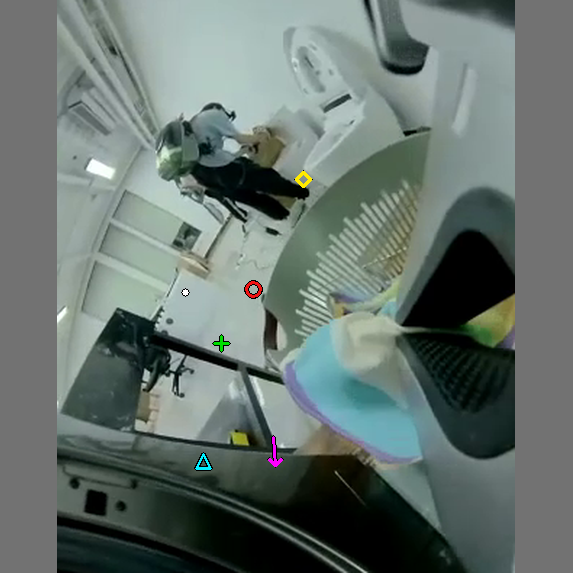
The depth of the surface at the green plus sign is 2.20 meters.
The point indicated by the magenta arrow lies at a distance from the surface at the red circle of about 1.94 meters.
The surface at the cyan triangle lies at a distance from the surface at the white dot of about 3.02 meters.
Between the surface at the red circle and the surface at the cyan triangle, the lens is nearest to the surface at the cyan triangle.
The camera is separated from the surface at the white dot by 2.89 meters.
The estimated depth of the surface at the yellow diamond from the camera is 1.89 meters.
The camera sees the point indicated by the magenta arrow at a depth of 0.23 meters.
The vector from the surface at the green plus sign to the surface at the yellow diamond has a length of 1.77 meters.
